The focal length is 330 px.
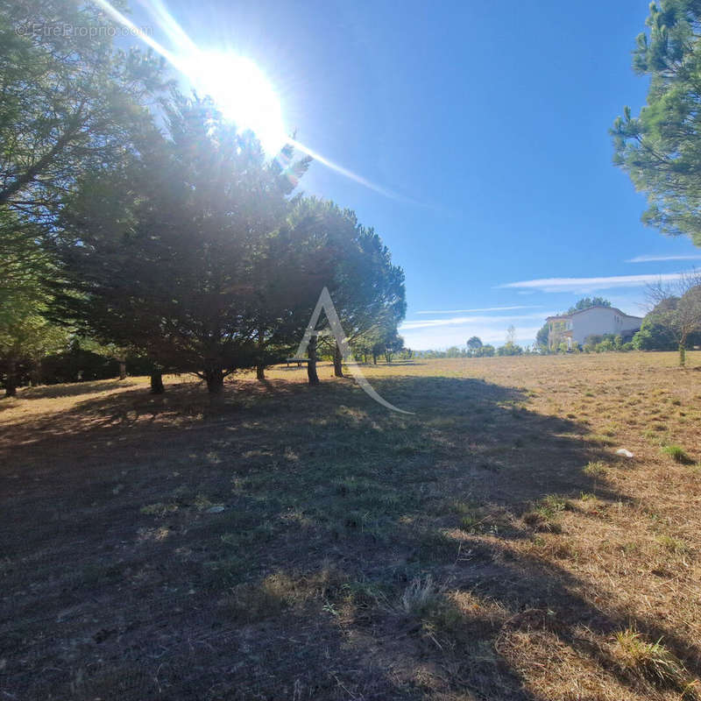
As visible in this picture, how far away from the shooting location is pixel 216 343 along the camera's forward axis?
9859mm

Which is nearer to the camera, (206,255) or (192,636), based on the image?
(192,636)

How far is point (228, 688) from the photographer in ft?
5.08

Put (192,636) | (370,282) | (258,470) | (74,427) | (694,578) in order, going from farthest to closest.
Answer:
1. (370,282)
2. (74,427)
3. (258,470)
4. (694,578)
5. (192,636)

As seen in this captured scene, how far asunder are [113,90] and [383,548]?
8.98 meters

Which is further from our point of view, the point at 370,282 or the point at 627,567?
the point at 370,282

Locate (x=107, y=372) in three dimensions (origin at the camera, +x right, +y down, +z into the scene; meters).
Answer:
(-19.71, 1.81, 26.41)

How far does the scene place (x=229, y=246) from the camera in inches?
345

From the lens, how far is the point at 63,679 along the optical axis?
5.33ft

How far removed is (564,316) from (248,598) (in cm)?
7835

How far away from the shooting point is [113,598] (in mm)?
2254

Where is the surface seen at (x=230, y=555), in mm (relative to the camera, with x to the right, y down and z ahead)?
(-995, 1709, 2709)

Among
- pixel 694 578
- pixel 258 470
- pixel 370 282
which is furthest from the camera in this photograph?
pixel 370 282

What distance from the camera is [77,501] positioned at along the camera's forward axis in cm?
408

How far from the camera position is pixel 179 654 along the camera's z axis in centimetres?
175

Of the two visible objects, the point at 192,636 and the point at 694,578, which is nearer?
the point at 192,636

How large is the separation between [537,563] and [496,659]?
1.03 metres

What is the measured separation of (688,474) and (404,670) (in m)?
4.62

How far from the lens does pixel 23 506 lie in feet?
13.1

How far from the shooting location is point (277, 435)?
7.19 m

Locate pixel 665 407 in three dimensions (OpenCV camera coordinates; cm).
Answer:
(749, 134, 774)

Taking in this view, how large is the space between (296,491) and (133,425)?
703cm

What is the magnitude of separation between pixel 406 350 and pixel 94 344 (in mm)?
45147
